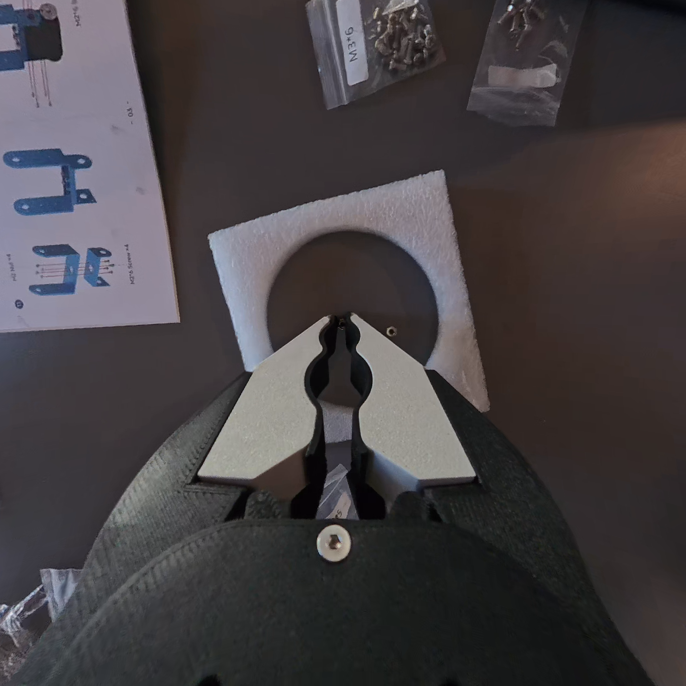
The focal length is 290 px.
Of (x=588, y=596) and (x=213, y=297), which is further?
(x=213, y=297)

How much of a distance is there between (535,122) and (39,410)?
0.310m

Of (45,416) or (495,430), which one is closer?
(495,430)

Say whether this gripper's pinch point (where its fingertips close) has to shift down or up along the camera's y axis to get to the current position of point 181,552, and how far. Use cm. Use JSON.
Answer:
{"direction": "down", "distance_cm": 5.0}

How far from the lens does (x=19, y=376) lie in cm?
17.0

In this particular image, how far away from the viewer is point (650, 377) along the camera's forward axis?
0.147m

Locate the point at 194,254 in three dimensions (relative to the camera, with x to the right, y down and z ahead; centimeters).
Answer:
(-8.0, -4.8, 15.6)

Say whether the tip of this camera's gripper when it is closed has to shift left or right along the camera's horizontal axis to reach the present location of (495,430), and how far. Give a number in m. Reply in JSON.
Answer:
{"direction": "right", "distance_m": 0.040}

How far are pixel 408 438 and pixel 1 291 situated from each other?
23.6 cm

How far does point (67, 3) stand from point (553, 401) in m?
0.306

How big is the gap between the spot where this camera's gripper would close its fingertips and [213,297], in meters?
0.071

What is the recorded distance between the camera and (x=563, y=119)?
5.37 inches

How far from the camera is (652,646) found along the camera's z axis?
162mm

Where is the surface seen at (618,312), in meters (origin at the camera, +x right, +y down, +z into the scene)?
(0.138, -0.015, 0.144)

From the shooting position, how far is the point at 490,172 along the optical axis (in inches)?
5.56

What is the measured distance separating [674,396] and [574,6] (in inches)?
7.52

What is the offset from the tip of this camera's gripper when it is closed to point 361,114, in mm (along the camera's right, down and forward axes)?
(10, -99, -10)

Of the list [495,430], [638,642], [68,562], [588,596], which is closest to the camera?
[588,596]

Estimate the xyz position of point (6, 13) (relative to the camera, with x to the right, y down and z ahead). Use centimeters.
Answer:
(-15.9, -15.6, 13.6)

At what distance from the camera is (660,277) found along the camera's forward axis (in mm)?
141

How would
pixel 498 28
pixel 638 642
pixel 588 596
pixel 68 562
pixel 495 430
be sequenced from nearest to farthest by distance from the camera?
pixel 588 596 → pixel 495 430 → pixel 498 28 → pixel 638 642 → pixel 68 562

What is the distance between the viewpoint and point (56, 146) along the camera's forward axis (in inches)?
5.83

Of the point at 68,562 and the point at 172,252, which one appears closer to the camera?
the point at 172,252

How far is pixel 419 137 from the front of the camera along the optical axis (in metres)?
0.142

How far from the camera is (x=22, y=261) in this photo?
16.1 cm

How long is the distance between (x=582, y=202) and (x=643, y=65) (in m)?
0.063

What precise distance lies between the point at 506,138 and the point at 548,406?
13.6 centimetres
